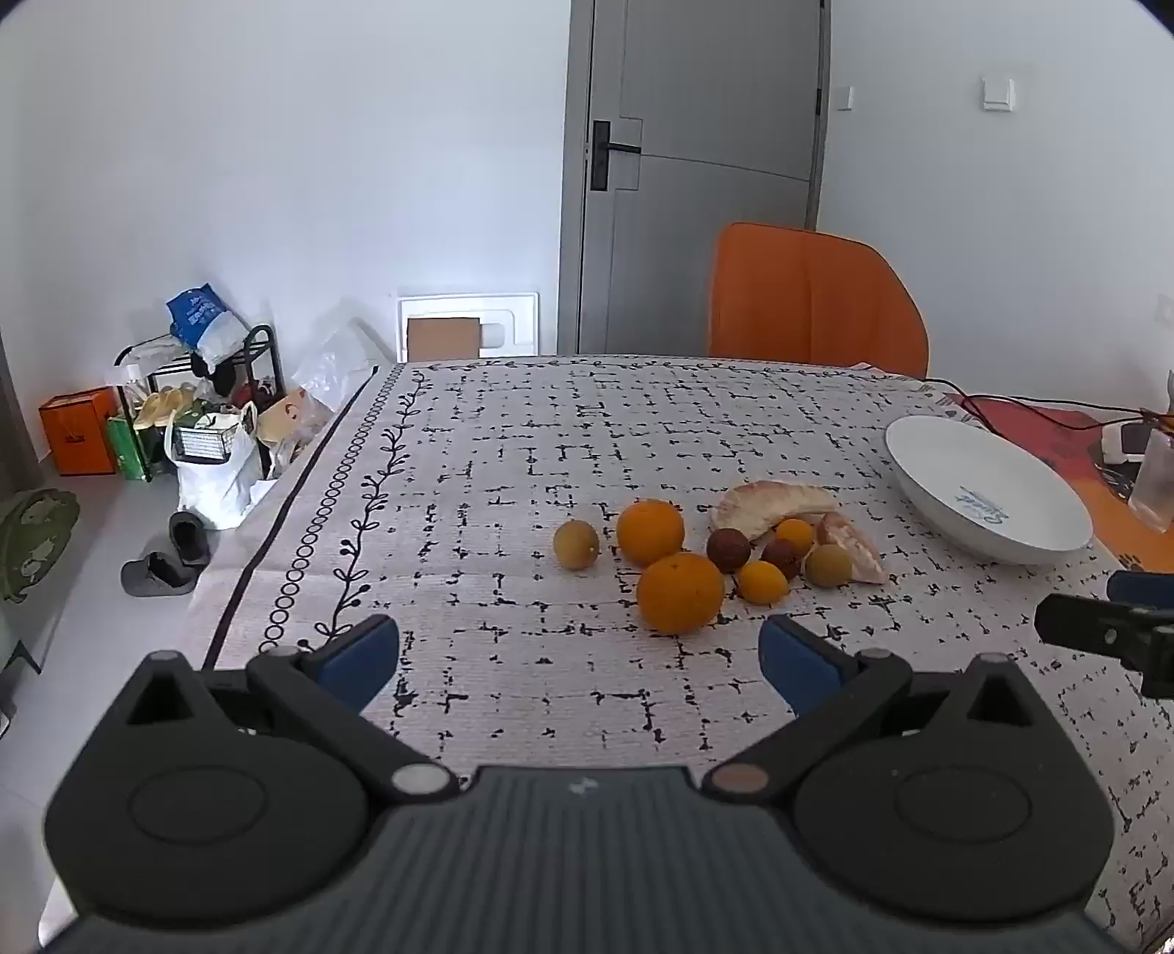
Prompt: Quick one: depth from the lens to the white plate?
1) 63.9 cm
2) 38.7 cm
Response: 2

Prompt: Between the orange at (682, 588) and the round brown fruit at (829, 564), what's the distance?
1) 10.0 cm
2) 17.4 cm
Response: 1

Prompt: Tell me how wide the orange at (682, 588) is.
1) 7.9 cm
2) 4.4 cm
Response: 2

